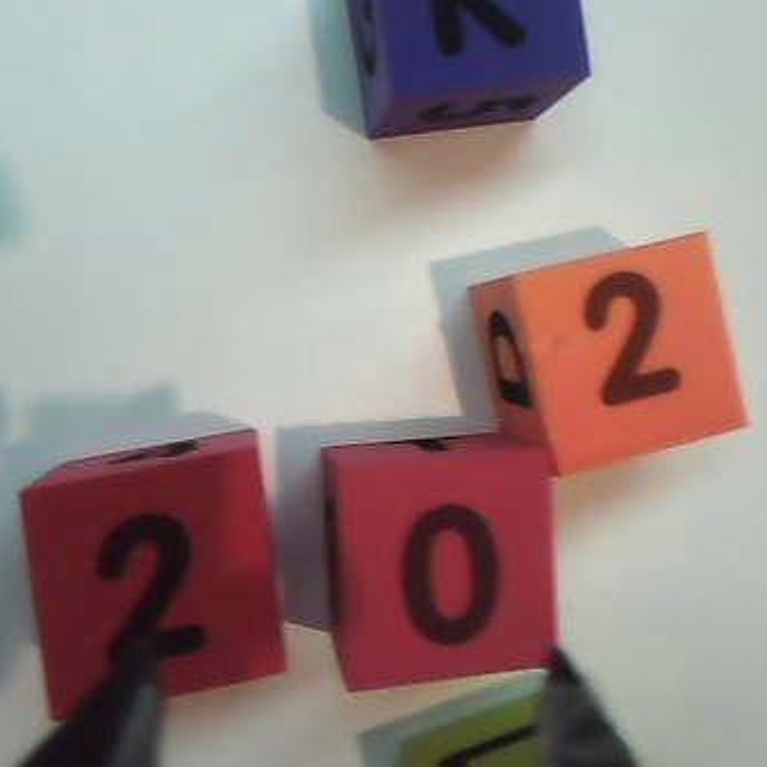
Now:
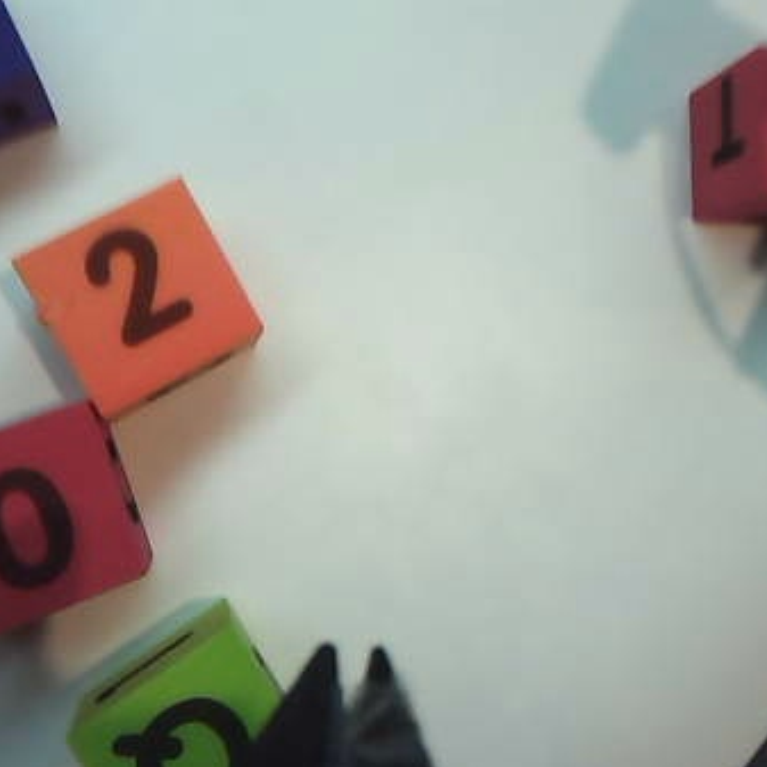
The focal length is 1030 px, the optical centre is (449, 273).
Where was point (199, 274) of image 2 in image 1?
[697, 346]
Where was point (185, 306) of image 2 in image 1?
[673, 377]
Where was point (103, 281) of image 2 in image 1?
[598, 325]
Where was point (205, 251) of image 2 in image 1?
[710, 324]
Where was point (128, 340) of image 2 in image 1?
[606, 397]
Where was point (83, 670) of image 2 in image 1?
[406, 717]
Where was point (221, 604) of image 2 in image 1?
hidden
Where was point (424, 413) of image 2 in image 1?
out of view
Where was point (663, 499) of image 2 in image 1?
out of view
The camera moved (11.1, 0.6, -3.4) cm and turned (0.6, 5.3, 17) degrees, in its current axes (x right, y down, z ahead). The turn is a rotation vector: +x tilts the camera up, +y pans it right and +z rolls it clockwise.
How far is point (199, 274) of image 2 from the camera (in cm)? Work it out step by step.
In image 1: (697, 346)
Lens distortion: small
Without the rotation = (697, 346) rotated by (-0.6, -5.3, -17) degrees = (611, 295)
Parallax in x = 611 - 199 = 412 px
Pixels from centre = 611 - 449 = 162 px
Depth = (focal length * move right - pixels from centre * move ahead) / parallax = (1030 * 11.1 - 162 * (-3.4)) / 412 = (11433 - (-550.8)) / 412 = 11983.8 / 412 = 29.1 cm
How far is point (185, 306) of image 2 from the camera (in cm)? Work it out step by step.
In image 1: (673, 377)
Lens distortion: small
Without the rotation = (673, 377) rotated by (-0.6, -5.3, -17) degrees = (598, 331)
Parallax in x = 598 - 185 = 413 px
Pixels from centre = 598 - 449 = 149 px
Depth = (focal length * move right - pixels from centre * move ahead) / parallax = (1030 * 11.1 - 149 * (-3.4)) / 413 = (11433 - (-506.6)) / 413 = 11939.6 / 413 = 28.9 cm
